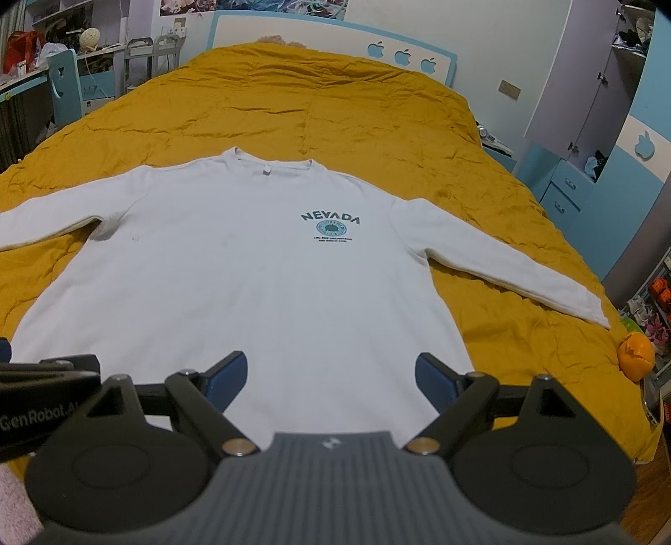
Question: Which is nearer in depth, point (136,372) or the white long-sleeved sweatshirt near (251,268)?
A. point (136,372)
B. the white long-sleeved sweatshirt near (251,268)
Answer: A

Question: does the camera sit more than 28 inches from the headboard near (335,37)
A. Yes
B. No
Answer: A

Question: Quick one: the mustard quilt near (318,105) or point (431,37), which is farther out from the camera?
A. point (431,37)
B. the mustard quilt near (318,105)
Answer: A

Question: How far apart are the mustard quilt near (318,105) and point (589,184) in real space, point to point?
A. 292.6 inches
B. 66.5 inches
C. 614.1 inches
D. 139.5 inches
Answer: B

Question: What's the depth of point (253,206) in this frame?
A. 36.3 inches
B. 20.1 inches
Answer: B

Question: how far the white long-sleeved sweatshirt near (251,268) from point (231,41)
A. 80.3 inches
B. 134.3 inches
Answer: A

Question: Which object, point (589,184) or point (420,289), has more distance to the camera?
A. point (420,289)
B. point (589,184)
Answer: B

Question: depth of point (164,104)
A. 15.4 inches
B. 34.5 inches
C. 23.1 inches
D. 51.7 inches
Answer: B

